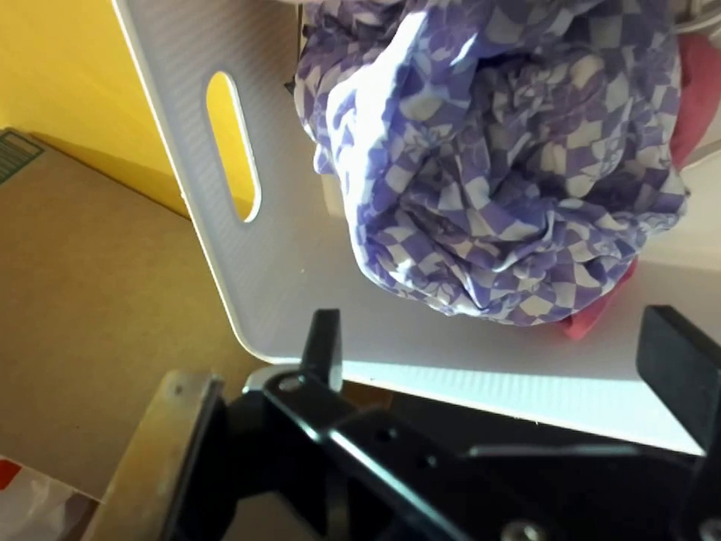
Give me the depth of pixel <286, 256>. I need it in centimetres. Use a full sentence.
Pixel <286, 256> is at a depth of 43.6 cm.

From the camera, how far is pixel <73, 121>? I need it in centimetres. Use a full sentence.
Judging by eye, pixel <73, 121> is 54.8 cm from the camera.

How far into the scene is pixel <266, 23>, counting from the camera? I need it in centimetres. Use a full sentence.
The scene depth at pixel <266, 23> is 34.7 cm.

Looking from the camera, how much further away is pixel <125, 388> than pixel <214, 247>? I need it in centimetres. Use a full sentence.
Subtracting the depth of pixel <214, 247> from that of pixel <125, 388> gives 11.7 cm.

camera to pixel <428, 391> distance pls
I need it in centimetres. Use a full sentence.
The distance from the camera to pixel <428, 391> is 39.7 cm.

How much distance separates the camera from pixel <435, 272>? I need it in centimetres. Use a full sentence.
Along the camera's viewing axis, pixel <435, 272> is 28.5 cm out.

What's the length of the vector from pixel <428, 391> to pixel <73, 121>? I need it in centimetres. Use a full sentence.
Measured in 3D, the distance from pixel <428, 391> to pixel <73, 121> is 42.5 cm.

